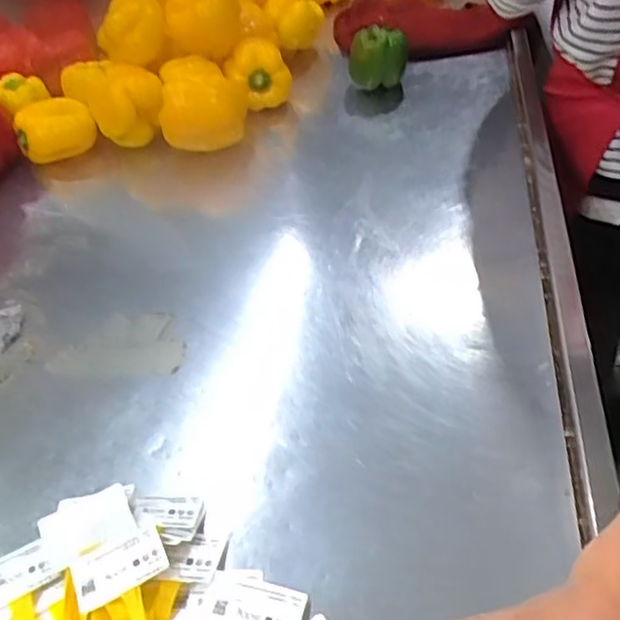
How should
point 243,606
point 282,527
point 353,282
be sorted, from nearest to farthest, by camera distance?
point 243,606, point 282,527, point 353,282

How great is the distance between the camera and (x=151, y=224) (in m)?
0.750

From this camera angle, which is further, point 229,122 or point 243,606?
point 229,122

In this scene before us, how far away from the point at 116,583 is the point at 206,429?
0.142 m

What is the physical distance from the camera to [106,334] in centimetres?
62.1

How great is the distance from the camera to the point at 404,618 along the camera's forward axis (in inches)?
16.15

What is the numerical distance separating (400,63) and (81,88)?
1.377ft

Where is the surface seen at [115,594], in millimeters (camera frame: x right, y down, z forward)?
(-122, 179, 415)

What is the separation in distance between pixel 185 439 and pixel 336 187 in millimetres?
363

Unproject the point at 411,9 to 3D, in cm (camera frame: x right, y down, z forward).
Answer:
(15.5, -45.8, 100.4)

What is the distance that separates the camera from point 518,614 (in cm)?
30.8

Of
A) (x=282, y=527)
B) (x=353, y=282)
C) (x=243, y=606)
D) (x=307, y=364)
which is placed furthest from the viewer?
(x=353, y=282)

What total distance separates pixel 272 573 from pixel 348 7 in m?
0.879

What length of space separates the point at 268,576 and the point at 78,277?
1.280ft

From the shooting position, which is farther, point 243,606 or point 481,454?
point 481,454

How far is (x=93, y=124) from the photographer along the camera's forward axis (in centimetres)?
81.9

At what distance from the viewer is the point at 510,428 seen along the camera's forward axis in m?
0.507

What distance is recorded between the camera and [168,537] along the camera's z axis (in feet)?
1.471

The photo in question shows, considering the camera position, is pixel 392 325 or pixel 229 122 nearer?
pixel 392 325

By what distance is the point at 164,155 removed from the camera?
0.864 m

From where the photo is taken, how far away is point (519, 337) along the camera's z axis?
2.774 ft

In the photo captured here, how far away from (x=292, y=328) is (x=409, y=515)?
21.0cm

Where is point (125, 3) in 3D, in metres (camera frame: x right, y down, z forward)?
(-0.231, -0.383, 0.824)
